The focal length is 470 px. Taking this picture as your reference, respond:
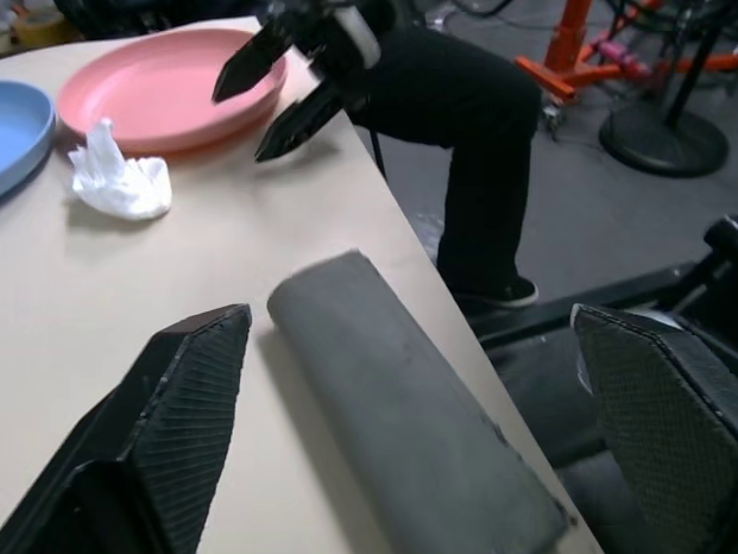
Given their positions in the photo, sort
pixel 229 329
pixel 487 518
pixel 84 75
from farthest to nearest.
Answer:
pixel 84 75 → pixel 487 518 → pixel 229 329

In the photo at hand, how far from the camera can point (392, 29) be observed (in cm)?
33.2

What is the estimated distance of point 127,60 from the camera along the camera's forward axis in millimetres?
459

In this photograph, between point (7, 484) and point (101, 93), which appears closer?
point (7, 484)

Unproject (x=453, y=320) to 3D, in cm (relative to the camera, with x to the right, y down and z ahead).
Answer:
(4.5, 2.3, 25.2)

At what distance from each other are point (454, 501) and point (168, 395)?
4.97 inches

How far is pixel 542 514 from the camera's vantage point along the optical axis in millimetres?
157

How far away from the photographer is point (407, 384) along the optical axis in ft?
0.631

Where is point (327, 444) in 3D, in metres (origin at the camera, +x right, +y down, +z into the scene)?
(-0.018, 0.074, 0.208)

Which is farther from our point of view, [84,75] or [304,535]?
[84,75]

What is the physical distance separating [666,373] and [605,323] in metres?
0.021

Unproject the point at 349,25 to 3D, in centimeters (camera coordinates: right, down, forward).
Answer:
(-1.2, -16.3, 30.4)

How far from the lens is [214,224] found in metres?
0.315

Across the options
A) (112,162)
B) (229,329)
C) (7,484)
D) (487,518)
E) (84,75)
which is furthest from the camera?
(84,75)

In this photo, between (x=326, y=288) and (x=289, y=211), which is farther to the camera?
(x=289, y=211)

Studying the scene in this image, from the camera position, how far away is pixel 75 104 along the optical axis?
404 millimetres

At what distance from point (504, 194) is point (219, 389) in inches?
35.52

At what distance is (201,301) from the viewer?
0.269 metres

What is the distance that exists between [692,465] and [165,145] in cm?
37.7

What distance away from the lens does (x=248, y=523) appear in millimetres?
187

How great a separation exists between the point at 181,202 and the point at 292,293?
152 millimetres

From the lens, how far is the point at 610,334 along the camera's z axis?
0.291 feet

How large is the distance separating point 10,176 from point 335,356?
0.301 metres
